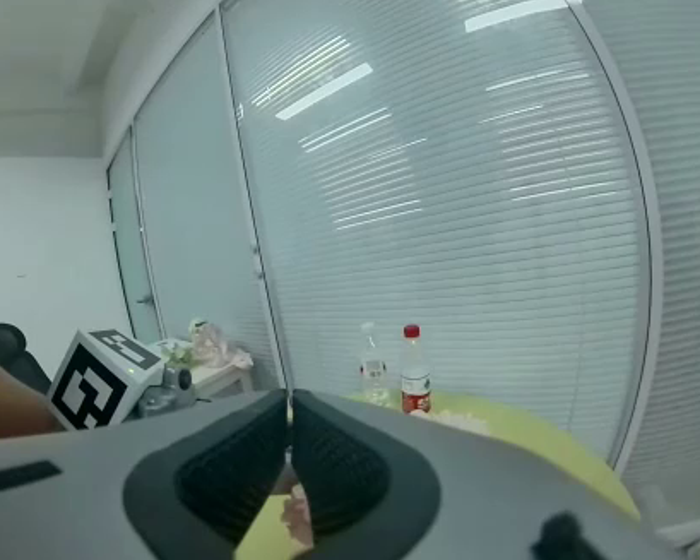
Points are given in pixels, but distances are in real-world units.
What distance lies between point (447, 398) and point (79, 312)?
9.210ft

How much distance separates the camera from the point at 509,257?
583 mm

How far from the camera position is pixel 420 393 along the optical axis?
0.537 meters

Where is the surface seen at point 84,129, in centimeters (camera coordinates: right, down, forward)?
(-258.4, -155.0, 147.3)

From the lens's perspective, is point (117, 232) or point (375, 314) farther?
point (117, 232)

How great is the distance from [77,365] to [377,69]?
33.78 inches

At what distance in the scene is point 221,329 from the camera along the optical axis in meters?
1.098

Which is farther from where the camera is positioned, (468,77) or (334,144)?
(334,144)

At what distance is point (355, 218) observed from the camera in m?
0.730

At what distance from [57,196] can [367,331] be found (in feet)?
9.453

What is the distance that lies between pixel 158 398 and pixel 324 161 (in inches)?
29.09

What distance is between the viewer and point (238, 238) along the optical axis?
0.935m

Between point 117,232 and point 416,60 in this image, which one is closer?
point 416,60

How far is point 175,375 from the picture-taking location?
17.7 cm

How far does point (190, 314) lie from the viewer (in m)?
1.222

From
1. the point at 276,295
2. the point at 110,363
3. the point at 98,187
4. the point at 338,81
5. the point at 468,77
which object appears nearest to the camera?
the point at 110,363

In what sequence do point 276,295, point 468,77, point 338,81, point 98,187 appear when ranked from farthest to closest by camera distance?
point 98,187, point 276,295, point 338,81, point 468,77

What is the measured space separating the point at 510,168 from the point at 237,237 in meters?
0.913

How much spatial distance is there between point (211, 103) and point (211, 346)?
1.080 m

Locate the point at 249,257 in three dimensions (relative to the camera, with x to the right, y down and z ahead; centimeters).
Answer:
(-38.1, -8.4, 92.5)

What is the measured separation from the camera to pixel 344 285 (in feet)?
2.575

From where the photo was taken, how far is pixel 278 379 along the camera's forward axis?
0.970 m

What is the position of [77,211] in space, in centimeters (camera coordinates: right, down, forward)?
(-248.5, -63.3, 150.8)
